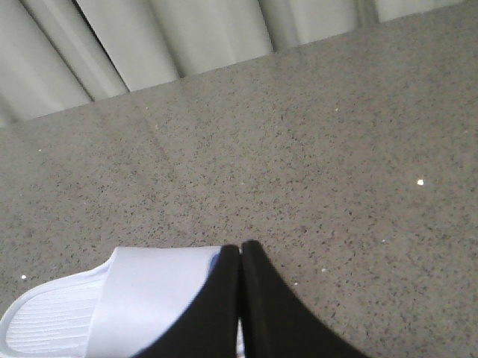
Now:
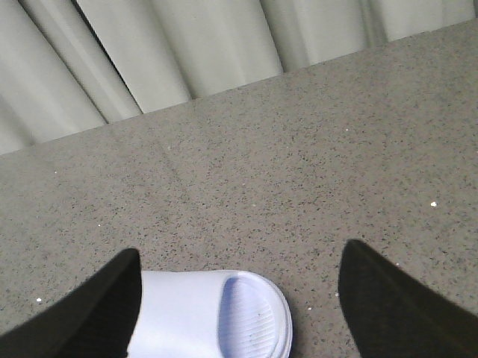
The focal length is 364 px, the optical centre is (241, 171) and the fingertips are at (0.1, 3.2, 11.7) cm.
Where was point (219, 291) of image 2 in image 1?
[205, 267]
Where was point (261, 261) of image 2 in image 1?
[249, 238]
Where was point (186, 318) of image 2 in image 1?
[172, 292]
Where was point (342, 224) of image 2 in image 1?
[329, 202]
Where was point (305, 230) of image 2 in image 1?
[292, 207]
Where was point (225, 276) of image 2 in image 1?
[212, 252]
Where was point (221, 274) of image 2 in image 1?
[208, 250]
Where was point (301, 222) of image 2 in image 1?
[289, 200]
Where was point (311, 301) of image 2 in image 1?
[297, 276]
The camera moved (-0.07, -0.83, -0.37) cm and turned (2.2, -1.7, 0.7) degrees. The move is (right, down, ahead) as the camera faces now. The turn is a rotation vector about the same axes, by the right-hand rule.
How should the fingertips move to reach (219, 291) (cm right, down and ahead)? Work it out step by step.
Match in image 1: (205, 267)
Lens distortion: small
Without the rotation = (205, 267) rotated by (-2.2, 1.7, -0.7) degrees = (217, 282)
Disparity in y = 282 − 291 = -9 px, too small to triangulate
Depth ≈ 27.9 cm
Right of the camera = (x − centre x) × depth ÷ focal length = (219 − 241) × 27.9 ÷ 364 = -1.7 cm
Down from the camera = (y − centre y) × depth ÷ focal length = (291 − 171) × 27.9 ÷ 364 = 9.2 cm
From the fingertips = (right, down, depth) − fingertips = (-1.7, 9.2, 27.9) − (0.1, 3.2, 11.7) = (-1.8, 6.0, 16.2) cm
If I closed now, would that point be between the fingertips? no
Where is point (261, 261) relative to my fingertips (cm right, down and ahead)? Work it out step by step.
Match in image 1: (249, 238)
Lens distortion: small
Without the rotation = (249, 238) rotated by (-2.2, 1.7, -0.7) degrees = (261, 252)
Disparity in y = 252 − 261 = -9 px, too small to triangulate
Depth ≈ 33.6 cm
Right of the camera = (x − centre x) × depth ÷ focal length = (261 − 241) × 33.6 ÷ 364 = 1.8 cm
Down from the camera = (y − centre y) × depth ÷ focal length = (261 − 171) × 33.6 ÷ 364 = 8.3 cm
From the fingertips = (right, down, depth) − fingertips = (1.8, 8.3, 33.6) − (0.1, 3.2, 11.7) = (1.7, 5.1, 21.9) cm
If I closed now, would that point be between the fingertips? no
